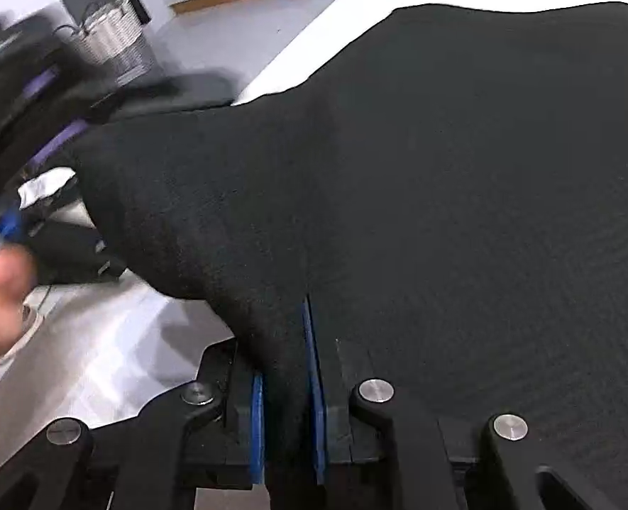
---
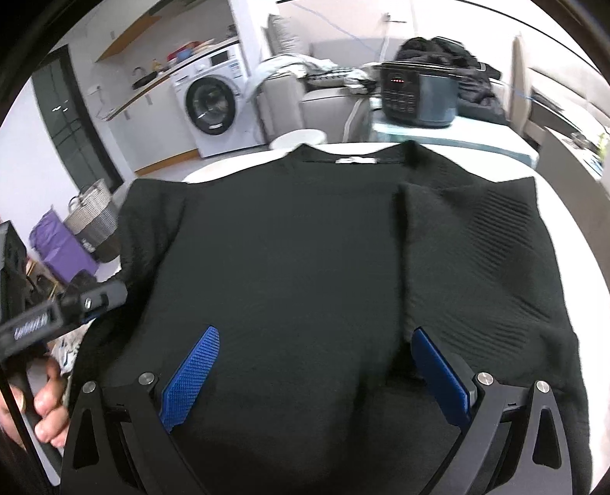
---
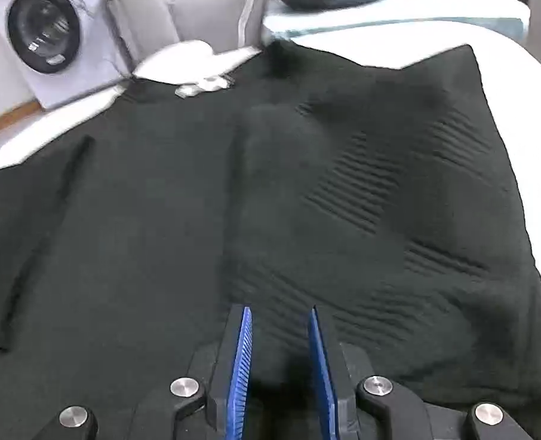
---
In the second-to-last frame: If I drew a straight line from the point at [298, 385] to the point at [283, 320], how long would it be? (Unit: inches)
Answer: 2.1
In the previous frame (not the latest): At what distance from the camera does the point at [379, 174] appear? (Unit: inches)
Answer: 11.0
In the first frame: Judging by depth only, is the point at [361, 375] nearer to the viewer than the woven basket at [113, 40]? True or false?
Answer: true
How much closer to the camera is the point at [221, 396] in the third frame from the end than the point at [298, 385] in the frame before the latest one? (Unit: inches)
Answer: 2.6
